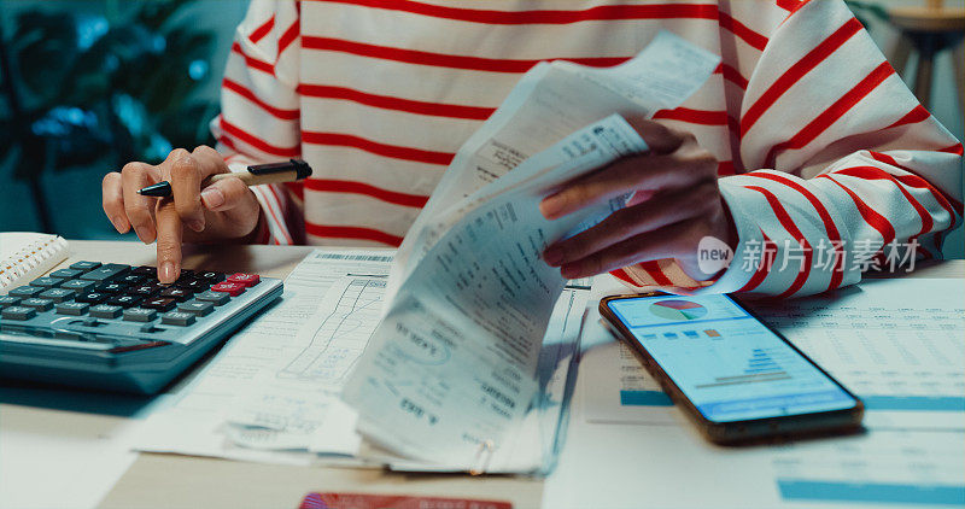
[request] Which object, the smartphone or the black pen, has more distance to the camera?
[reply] the black pen
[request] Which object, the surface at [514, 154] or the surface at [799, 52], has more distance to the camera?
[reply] the surface at [799, 52]
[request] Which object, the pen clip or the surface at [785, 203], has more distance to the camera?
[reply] the pen clip
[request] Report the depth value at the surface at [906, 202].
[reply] about 724 millimetres
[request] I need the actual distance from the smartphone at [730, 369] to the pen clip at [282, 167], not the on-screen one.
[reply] about 422 millimetres
